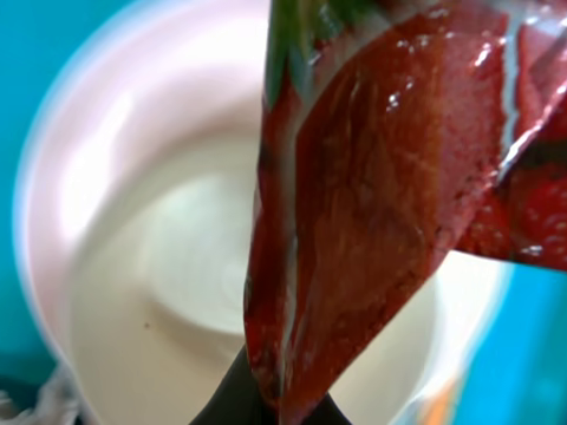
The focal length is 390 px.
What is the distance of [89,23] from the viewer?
0.14 meters

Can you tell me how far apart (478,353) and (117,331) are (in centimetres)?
16.7

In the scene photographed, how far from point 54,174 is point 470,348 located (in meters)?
0.20

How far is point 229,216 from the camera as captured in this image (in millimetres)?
156

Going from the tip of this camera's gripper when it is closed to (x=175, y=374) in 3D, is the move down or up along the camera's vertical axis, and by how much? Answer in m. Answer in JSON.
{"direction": "down", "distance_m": 0.033}

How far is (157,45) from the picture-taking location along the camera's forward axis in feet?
0.47

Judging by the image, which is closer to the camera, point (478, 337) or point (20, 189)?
point (20, 189)

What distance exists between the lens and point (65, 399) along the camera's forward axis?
148mm

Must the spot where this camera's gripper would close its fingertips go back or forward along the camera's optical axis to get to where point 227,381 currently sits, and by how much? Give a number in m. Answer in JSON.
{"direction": "back", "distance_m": 0.028}

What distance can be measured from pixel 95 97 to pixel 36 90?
23 millimetres

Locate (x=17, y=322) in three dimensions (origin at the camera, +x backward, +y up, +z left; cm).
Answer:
(-15.5, -4.6, 11.1)

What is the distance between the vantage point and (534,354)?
19.2 centimetres

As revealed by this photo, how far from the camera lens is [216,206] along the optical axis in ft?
0.51

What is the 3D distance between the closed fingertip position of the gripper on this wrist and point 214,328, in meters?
0.07

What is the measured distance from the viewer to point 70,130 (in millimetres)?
143

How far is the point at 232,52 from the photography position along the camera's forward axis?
0.14 metres

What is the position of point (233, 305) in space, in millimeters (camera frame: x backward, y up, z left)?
(-160, -39, 21)

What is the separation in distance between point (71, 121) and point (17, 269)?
6.5 centimetres

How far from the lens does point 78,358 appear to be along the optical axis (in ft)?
0.46

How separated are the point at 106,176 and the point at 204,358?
85 millimetres

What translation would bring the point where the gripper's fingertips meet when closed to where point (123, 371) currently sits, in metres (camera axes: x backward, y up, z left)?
(-0.052, -0.028, 0.059)

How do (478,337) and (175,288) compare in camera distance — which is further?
(478,337)

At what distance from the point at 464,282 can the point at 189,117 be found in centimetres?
14.1

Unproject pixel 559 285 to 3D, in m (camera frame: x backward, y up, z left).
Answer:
(-0.187, -0.035, -0.133)
